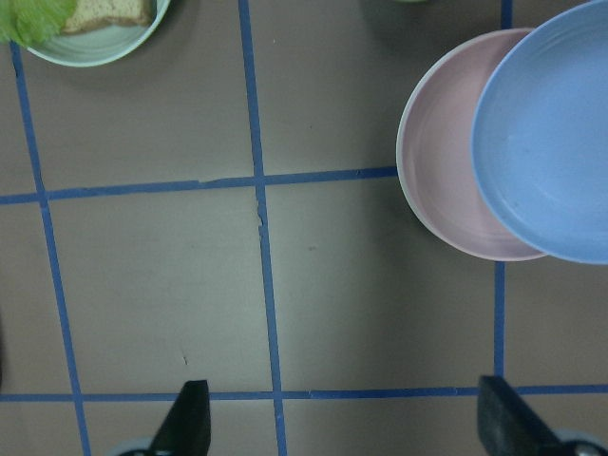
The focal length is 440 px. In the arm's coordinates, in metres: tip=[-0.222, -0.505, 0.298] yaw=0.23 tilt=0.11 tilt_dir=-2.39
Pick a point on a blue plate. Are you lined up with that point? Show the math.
Blue plate: at (539, 137)
Where the gripper would land: (345, 237)
Error right in the image: about 0.184 m
Error up in the image: about 0.101 m
Image right, in the arm's axes = (cos(yaw), sin(yaw)) = (cos(0.23), sin(0.23)) = (0.974, 0.228)
Image up, in the arm's axes = (-sin(yaw), cos(yaw)) = (-0.228, 0.974)
Move = error right * image right + error up * image up = 0.184 * (0.974, 0.228) + 0.101 * (-0.228, 0.974) = (0.156, 0.140) m
Target = tip + move = (-0.222, -0.505) + (0.156, 0.140) = (-0.066, -0.365) m
Distance to move = sqrt(0.156^2 + 0.140^2) = 0.210 m
Lined up (within 0.02 m)? 0.210 >= 0.02, so no
